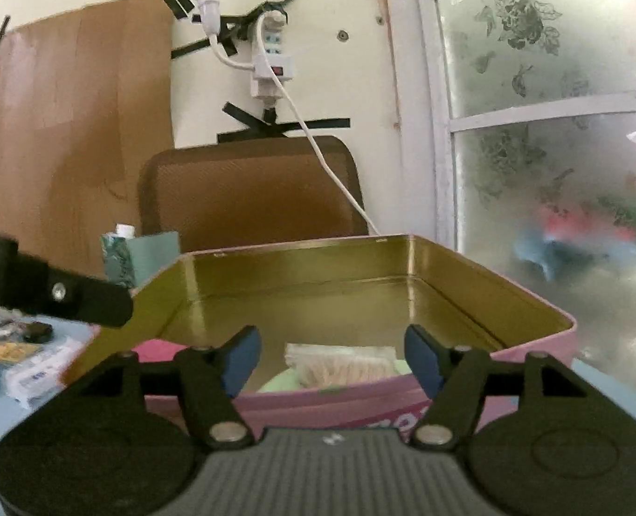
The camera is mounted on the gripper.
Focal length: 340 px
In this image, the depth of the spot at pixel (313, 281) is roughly 45 cm.
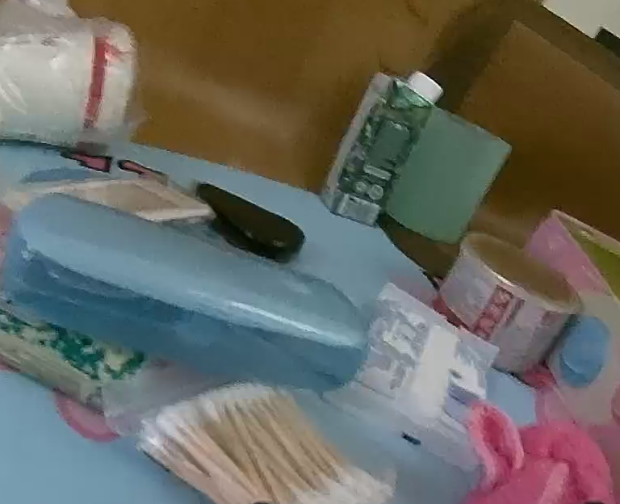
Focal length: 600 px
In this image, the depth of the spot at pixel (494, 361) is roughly 35 cm.
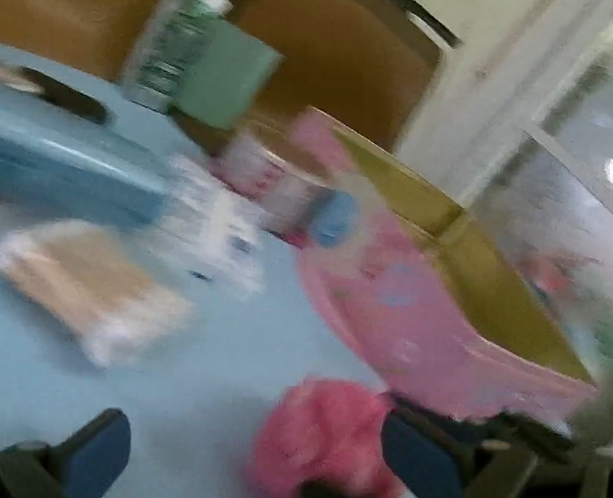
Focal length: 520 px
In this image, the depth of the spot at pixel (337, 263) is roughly 40 cm.
